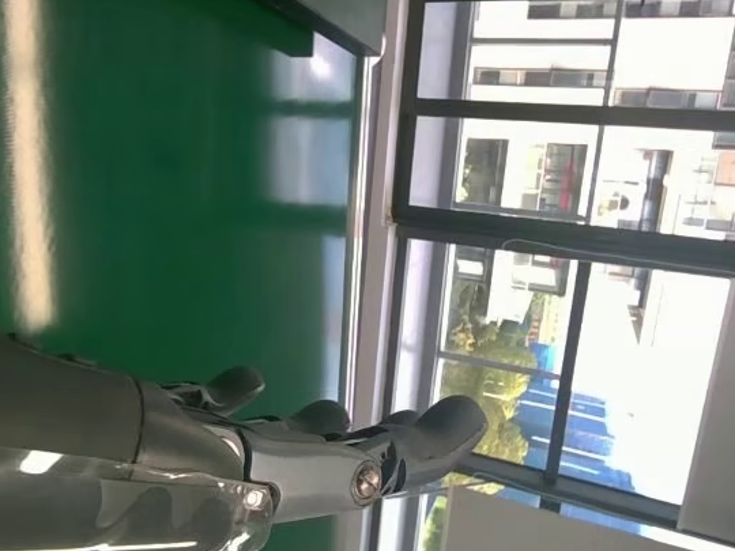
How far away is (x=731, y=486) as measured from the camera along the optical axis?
9.291 feet

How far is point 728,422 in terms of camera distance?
9.198ft

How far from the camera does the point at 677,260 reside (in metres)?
2.74

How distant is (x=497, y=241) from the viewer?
295.6cm
